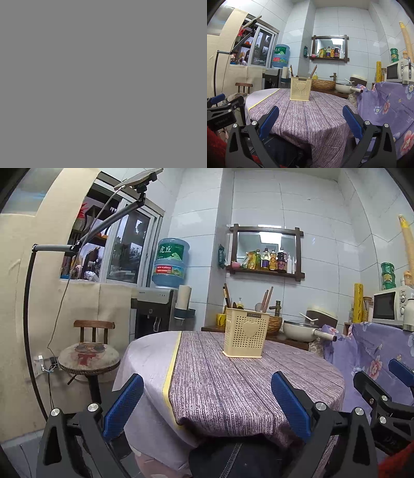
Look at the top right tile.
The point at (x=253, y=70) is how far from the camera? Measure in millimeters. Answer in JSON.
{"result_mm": 964}
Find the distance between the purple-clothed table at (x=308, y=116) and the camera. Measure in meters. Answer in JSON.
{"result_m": 0.314}
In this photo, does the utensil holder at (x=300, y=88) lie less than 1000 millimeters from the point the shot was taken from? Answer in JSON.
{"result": true}
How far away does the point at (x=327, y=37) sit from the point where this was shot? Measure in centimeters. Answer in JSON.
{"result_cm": 141.5}
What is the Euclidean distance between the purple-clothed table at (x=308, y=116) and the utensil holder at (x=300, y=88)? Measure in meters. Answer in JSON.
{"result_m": 0.233}
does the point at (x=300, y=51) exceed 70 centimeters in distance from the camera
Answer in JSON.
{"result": true}
